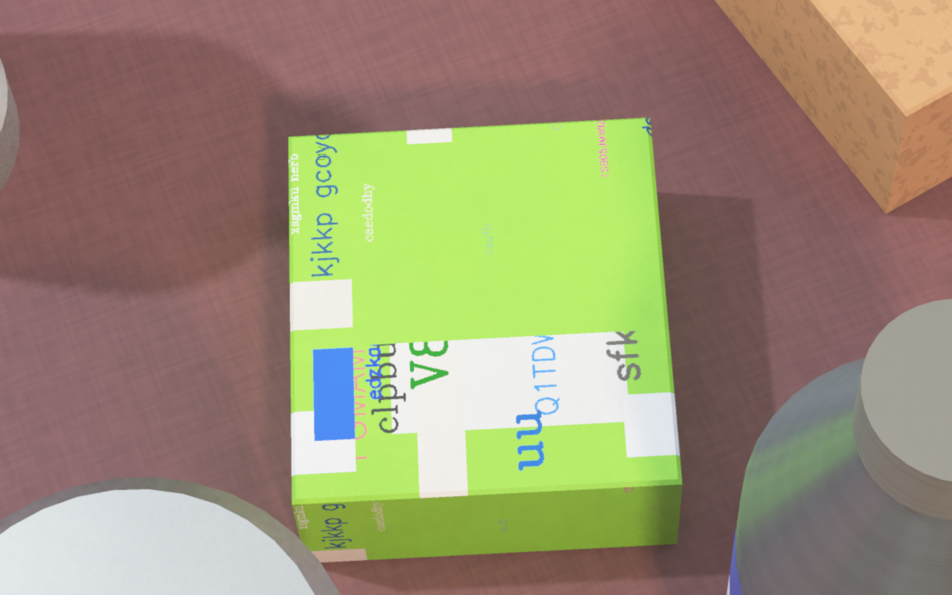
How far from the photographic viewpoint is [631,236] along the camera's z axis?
1.748 ft

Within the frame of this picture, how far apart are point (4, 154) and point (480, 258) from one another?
0.115 m

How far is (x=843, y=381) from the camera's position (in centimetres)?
41.9

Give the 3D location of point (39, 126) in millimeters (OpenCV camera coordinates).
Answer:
(-98, -38, 587)

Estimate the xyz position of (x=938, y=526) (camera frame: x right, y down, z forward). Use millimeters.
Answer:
(69, 34, 391)

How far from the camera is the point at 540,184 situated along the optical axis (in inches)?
21.24

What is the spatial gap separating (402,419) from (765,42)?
131 millimetres

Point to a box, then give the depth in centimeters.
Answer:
[480,342], 52.2 centimeters

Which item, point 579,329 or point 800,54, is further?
point 800,54

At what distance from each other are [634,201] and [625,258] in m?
0.014

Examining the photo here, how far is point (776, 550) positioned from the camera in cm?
41.3

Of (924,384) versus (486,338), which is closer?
(924,384)

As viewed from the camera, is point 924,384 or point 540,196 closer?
point 924,384

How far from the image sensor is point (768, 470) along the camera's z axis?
41.9 centimetres

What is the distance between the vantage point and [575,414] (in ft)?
1.687

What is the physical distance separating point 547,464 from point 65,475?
10.6 cm

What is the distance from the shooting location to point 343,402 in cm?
51.7

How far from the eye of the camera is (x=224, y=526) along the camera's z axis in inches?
16.49
